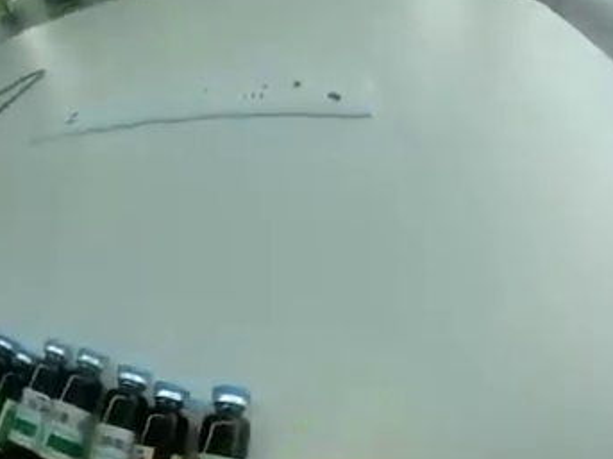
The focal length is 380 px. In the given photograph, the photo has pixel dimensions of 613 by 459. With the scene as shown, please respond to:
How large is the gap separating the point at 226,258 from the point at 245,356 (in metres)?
0.053

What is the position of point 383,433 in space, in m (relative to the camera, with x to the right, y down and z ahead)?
(0.032, 0.075, 0.126)

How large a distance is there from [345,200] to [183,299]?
3.88 inches

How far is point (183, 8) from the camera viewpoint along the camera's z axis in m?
0.495

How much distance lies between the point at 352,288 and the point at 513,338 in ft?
0.262

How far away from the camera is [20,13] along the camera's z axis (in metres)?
2.701

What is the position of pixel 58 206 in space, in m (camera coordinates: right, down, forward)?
(-0.165, -0.021, 0.216)

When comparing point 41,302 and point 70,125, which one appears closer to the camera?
point 41,302

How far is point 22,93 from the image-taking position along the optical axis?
0.371 m

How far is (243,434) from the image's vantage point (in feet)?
0.376

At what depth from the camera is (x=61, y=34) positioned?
53.6cm

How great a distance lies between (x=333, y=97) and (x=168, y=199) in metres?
0.145

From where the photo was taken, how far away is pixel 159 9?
0.510 m

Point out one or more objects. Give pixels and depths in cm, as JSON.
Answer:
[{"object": "end bottle", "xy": [218, 456], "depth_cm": 10.1}, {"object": "white table", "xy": [472, 259], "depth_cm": 17.8}]

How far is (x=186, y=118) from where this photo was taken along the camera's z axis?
0.877 ft

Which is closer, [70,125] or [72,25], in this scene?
[70,125]

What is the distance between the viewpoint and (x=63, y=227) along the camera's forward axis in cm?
20.1

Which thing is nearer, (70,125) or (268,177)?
(268,177)
